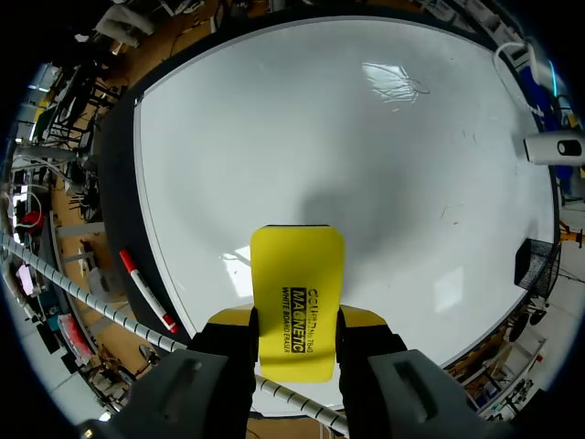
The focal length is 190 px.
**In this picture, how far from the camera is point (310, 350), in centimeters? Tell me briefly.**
Relative to the camera, point (310, 350) sits at a depth of 8.8cm.

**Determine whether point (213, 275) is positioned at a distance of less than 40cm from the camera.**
Yes.

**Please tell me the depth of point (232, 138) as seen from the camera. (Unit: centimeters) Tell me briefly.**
The camera is separated from point (232, 138) by 17.9cm.

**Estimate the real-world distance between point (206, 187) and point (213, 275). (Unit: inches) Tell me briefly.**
The distance of point (206, 187) from point (213, 275) is about 3.8in.

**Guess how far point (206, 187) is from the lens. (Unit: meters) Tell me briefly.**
Point (206, 187) is at a depth of 0.184m.

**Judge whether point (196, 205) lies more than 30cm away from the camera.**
No.

